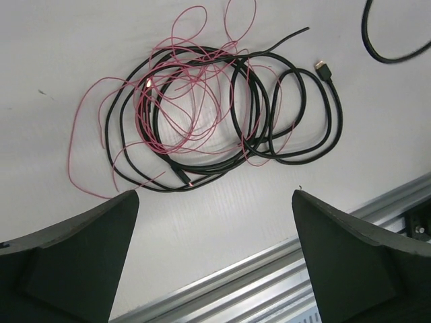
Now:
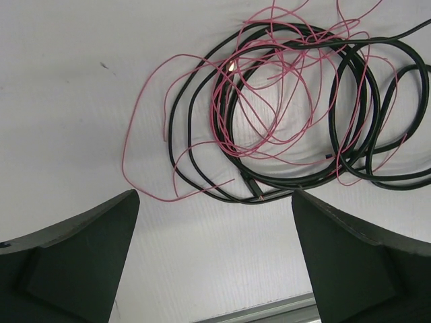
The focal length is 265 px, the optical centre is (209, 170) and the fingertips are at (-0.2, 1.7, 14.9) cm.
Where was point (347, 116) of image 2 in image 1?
[247, 112]
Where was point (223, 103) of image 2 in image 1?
[147, 112]
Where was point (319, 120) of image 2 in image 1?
[224, 117]
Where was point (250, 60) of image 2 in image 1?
[162, 77]
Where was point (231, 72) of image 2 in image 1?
[149, 87]
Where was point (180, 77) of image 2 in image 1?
[108, 96]
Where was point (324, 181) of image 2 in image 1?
[236, 164]
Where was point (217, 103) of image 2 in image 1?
[141, 112]
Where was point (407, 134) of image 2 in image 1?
[296, 121]
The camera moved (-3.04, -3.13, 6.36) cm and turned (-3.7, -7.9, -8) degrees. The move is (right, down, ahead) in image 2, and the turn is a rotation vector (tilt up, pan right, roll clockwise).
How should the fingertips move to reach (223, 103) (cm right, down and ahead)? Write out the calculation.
In image 1: (147, 112)
Lens distortion: small
Without the rotation = (147, 112) rotated by (3.7, 7.9, 8) degrees = (193, 90)
Disparity in x = 193 − 223 = -30 px
Pixels from centre = 193 − 209 = -16 px
Depth = (focal length × move right − pixels from centre × move ahead) ÷ disparity = (265 × (-3.04) − (-16) × 6.36) ÷ (-30) = (-805.6 − (-101.76)) ÷ (-30) = -703.84 ÷ (-30) = 23.5 cm
Right of the camera = (x − centre x) × depth ÷ focal length = (223 − 209) × 23.5 ÷ 265 = 1.2 cm
Down from the camera = (y − centre y) × depth ÷ focal length = (103 − 170) × 23.5 ÷ 265 = -5.9 cm
From the fingertips = (right, down, depth) − fingertips = (1.2, -5.9, 23.5) − (-0.2, 1.7, 14.9) = (1.4, -7.6, 8.6) cm
Is that point where the fingertips would close? no
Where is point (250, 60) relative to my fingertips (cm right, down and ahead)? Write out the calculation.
In image 1: (162, 77)
Lens distortion: small
Without the rotation = (162, 77) rotated by (3.7, 7.9, 8) degrees = (213, 55)
Disparity in x = 213 − 250 = -37 px
Pixels from centre = 213 − 209 = 4 px
Depth = (focal length × move right − pixels from centre × move ahead) ÷ disparity = (265 × (-3.04) − 4 × 6.36) ÷ (-37) = (-805.6 − 25.44) ÷ (-37) = -831.04 ÷ (-37) = 22.5 cm
Right of the camera ≈ 3.5 cm
Down from the camera ≈ -9.5 cm
From the fingertips = (right, down, depth) − fingertips = (3.5, -9.5, 22.5) − (-0.2, 1.7, 14.9) = (3.7, -11.2, 7.6) cm
Is that point where the fingertips would close? no
